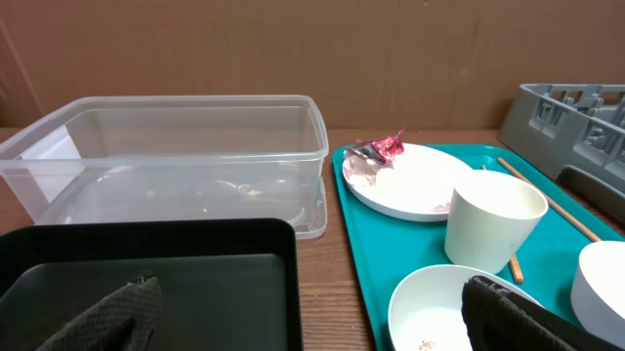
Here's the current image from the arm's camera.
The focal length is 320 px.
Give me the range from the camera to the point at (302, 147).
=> Around 46.1 cm.
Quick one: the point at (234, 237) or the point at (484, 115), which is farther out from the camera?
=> The point at (484, 115).
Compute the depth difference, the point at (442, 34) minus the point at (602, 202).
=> Around 12.9 cm.
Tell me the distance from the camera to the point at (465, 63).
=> Around 57.5 cm.
